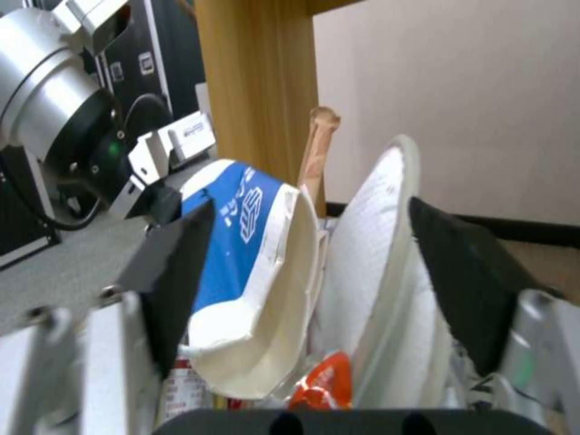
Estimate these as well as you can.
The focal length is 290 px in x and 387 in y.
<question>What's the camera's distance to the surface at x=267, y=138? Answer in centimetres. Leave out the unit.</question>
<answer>60.4</answer>
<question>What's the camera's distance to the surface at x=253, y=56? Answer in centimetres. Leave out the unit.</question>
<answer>54.0</answer>
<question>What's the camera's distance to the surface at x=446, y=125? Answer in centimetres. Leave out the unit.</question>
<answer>89.3</answer>
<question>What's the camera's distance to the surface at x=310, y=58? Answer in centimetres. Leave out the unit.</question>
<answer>73.5</answer>
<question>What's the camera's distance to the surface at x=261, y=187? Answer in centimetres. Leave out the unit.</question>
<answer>18.4</answer>
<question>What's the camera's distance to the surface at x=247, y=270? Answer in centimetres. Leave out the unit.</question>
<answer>17.4</answer>
